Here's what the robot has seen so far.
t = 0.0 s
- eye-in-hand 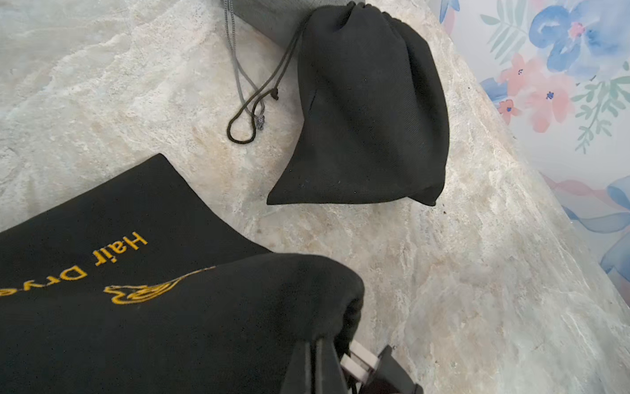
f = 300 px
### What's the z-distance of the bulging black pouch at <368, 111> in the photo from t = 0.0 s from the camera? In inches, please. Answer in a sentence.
It's roughly 10.3 inches from the lens.

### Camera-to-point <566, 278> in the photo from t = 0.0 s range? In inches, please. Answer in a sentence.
The camera is 17.9 inches from point <566, 278> in the photo from t = 0.0 s.

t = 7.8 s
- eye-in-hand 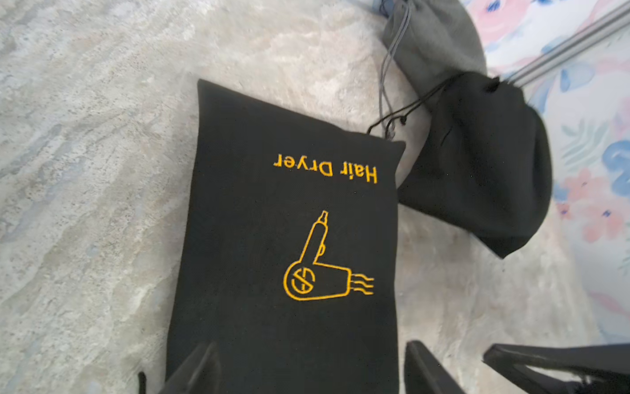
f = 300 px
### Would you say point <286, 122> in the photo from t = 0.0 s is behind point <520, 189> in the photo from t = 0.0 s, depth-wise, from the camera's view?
no

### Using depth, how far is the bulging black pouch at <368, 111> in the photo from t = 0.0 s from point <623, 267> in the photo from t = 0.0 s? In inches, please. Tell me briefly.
Roughly 23.4 inches.

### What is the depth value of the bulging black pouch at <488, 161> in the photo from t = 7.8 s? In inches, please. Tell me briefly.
13.3 inches from the camera.

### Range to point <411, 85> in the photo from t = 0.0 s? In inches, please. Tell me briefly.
Somewhere near 10.5 inches.

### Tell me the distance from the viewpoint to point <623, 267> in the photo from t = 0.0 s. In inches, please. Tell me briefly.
Around 21.0 inches.

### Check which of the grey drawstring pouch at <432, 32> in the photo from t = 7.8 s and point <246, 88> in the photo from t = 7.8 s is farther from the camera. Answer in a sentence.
That's the grey drawstring pouch at <432, 32> in the photo from t = 7.8 s.

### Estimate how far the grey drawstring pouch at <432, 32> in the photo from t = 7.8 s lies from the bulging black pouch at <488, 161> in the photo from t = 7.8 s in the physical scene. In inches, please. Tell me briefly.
About 7.2 inches apart.

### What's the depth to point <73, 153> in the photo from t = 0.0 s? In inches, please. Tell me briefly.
Roughly 9.7 inches.

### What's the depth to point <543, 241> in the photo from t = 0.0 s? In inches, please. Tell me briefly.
18.3 inches from the camera.

